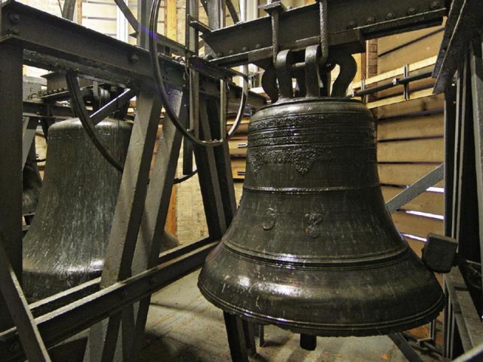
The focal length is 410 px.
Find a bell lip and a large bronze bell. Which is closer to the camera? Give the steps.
Bell lip: at (332, 328), depth ≈ 189.6 cm
Large bronze bell: at (318, 231), depth ≈ 217.4 cm
Comparison: 189.6 < 217.4
Answer: bell lip
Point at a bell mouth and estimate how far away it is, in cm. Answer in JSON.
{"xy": [321, 296], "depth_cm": 195.7}
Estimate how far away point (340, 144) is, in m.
2.25
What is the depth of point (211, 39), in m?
2.80
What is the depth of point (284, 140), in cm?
228.3
